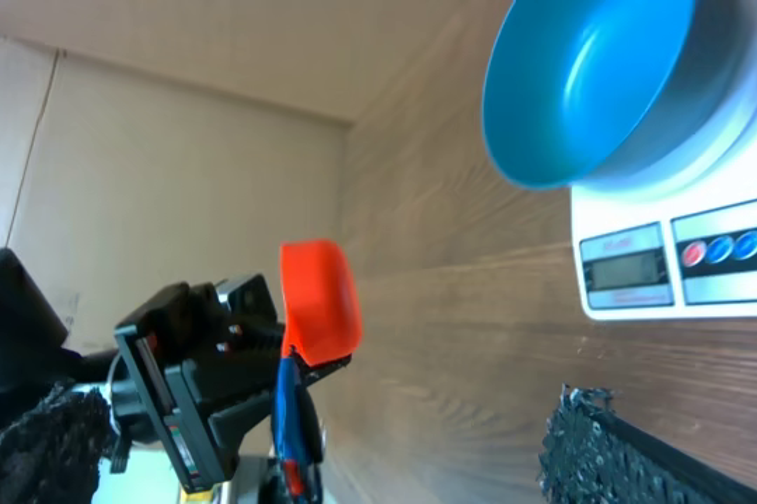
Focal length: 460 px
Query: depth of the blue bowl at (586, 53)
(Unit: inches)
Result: Looks like 13.4 in.
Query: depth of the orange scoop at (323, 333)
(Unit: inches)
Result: Looks like 8.0 in.
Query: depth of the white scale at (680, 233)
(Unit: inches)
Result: Looks like 11.1 in.
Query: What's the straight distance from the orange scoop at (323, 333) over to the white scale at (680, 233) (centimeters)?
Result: Best guess: 24.1 cm.
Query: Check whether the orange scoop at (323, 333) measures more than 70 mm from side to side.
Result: Nope.
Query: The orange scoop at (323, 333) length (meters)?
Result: Looks like 0.057 m.
